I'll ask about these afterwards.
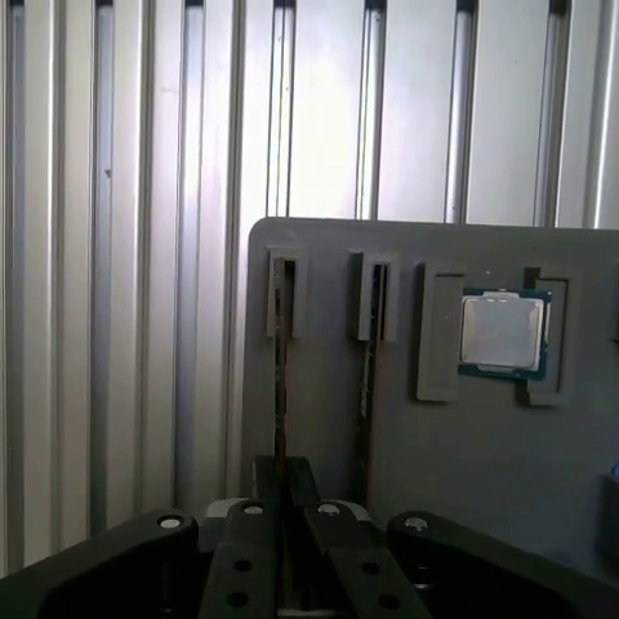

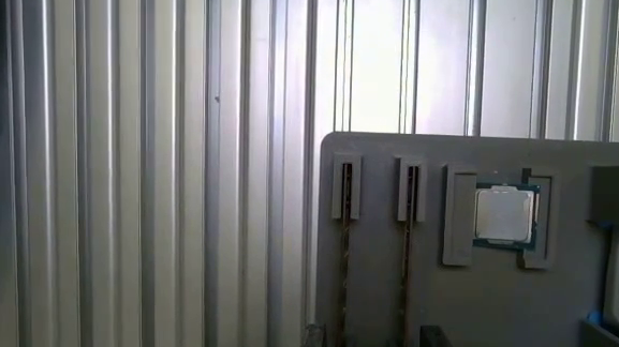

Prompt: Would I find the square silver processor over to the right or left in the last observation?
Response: right

